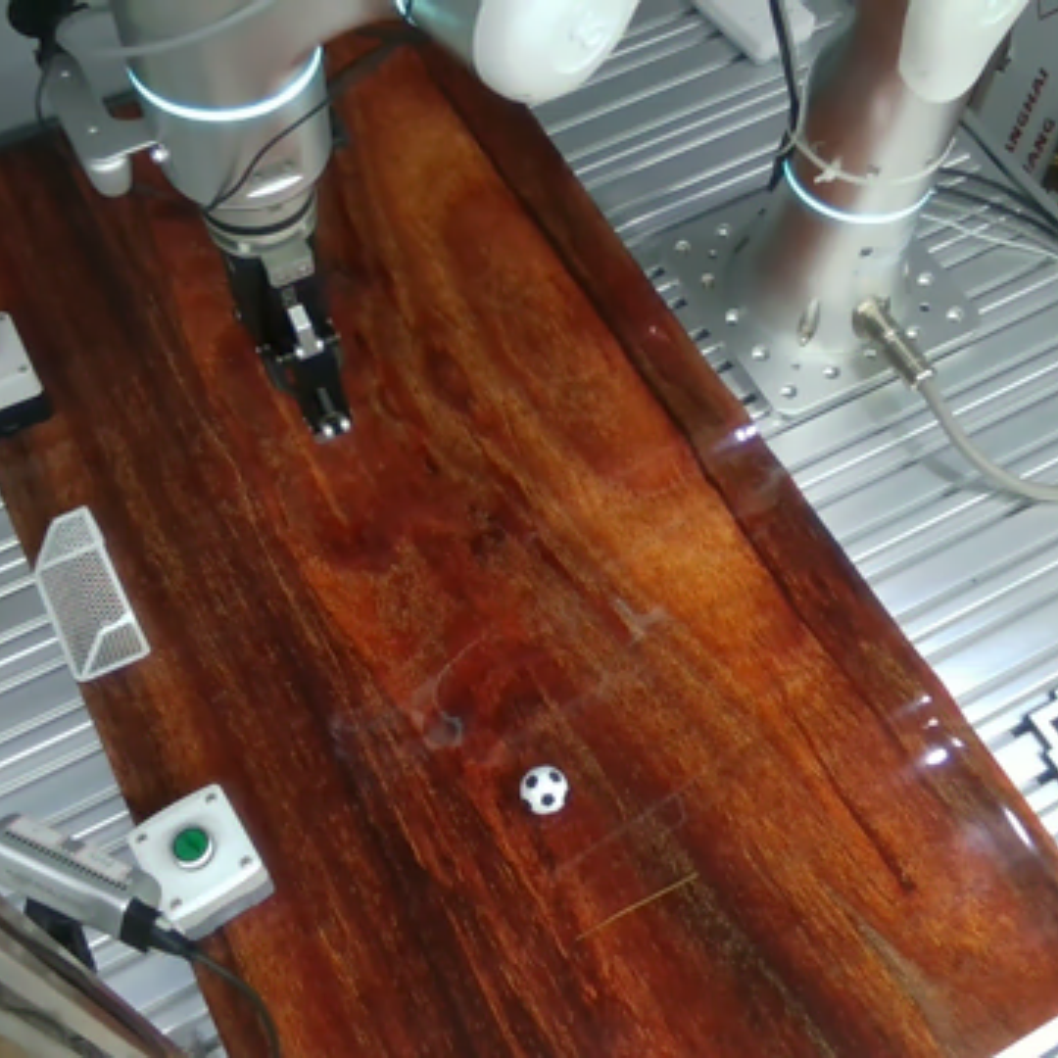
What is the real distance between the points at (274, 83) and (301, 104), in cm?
3.4
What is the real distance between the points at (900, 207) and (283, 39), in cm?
59.3
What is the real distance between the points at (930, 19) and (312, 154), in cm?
43.1
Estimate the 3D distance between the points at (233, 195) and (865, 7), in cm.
47.5
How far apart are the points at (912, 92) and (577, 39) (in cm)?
41.9
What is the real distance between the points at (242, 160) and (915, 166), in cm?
56.3
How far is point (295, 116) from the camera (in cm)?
70.8
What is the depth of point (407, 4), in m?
0.66
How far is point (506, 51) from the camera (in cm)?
62.6
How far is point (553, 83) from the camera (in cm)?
65.6
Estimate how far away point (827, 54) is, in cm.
100.6
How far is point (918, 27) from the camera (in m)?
0.90
